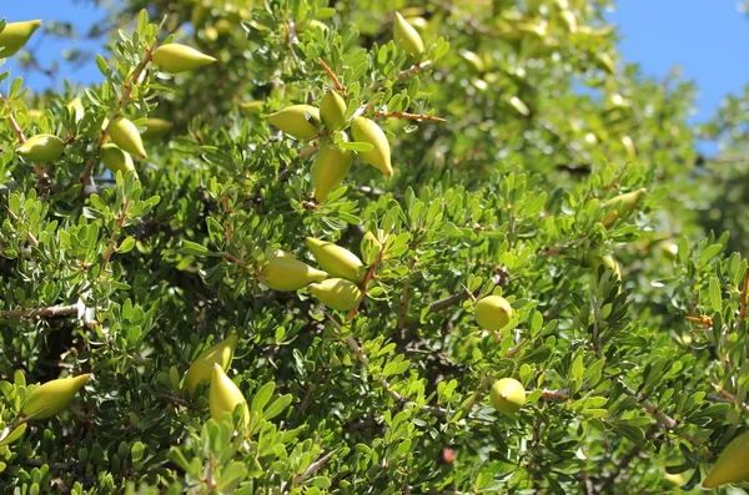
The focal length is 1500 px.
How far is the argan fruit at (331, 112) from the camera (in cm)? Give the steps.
Opposite edges: (332, 89), (332, 131)
Actual span ≈ 2.5 cm
Apparent span = 131 − 89 = 42 px
Distance from the camera = focal length × actual span / apparent span = 1500 × 2.5 / 42 = 89.3 cm
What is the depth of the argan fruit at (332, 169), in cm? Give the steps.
Opposite edges: (339, 147), (315, 202)
Actual span ≈ 3.6 cm
Apparent span = √((339 − 315)² + (202 − 147)²) = 60 px
Distance from the camera = focal length × actual span / apparent span = 1500 × 3.6 / 60 = 90.0 cm
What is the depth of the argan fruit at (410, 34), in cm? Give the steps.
Opposite edges: (393, 18), (424, 51)
Actual span ≈ 3.0 cm
Apparent span = √((424 − 393)² + (51 − 18)²) = 45 px
Distance from the camera = focal length × actual span / apparent span = 1500 × 3.0 / 45 = 100.0 cm
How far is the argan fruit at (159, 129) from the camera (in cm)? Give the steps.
Opposite edges: (143, 126), (173, 126)
Actual span ≈ 2.2 cm
Apparent span = 173 − 143 = 30 px
Distance from the camera = focal length × actual span / apparent span = 1500 × 2.2 / 30 = 110.0 cm
